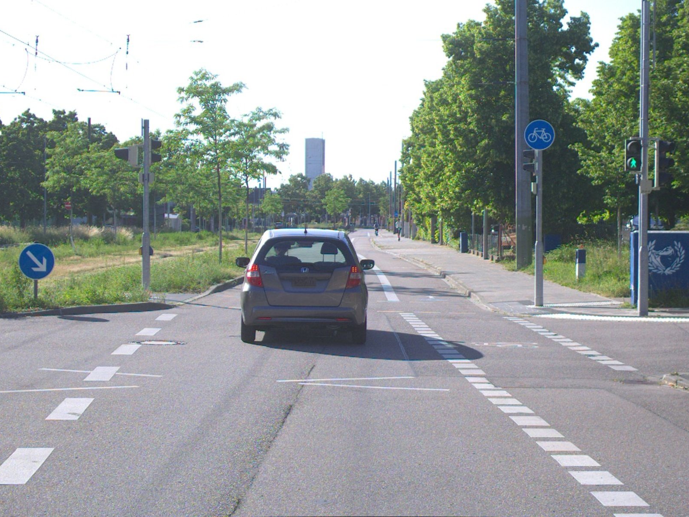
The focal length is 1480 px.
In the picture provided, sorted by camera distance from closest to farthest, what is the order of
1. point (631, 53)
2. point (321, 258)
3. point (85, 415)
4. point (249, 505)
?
point (249, 505), point (85, 415), point (321, 258), point (631, 53)

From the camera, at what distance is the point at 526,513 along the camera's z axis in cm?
806

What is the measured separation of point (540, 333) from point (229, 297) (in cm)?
1025

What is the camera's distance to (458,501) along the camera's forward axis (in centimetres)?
840

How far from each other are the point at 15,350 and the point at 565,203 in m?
38.1

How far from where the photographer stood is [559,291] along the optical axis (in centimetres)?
3553

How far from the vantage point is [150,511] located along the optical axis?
8.15m

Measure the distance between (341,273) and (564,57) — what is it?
37.6 metres

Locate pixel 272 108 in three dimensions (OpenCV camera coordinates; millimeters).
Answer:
(-2673, -5545, 55097)

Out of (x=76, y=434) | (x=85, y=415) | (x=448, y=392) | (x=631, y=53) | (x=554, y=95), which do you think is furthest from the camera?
(x=631, y=53)

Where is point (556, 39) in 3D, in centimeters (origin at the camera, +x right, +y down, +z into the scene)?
(787, -807, 5465)

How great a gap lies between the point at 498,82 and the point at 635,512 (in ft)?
160

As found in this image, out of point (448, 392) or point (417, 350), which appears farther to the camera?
point (417, 350)

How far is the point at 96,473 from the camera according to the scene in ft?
30.5

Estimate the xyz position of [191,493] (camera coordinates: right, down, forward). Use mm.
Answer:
(-893, 1360, 8623)

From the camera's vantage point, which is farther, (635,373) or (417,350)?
(417,350)

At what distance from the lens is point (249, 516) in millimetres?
7976

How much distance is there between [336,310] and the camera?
1841 cm

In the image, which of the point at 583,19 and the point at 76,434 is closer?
the point at 76,434

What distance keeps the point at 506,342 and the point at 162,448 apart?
1071cm

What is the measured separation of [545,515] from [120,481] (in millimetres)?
2761

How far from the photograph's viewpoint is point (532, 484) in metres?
8.88

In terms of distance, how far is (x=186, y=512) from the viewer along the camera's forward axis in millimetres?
8002
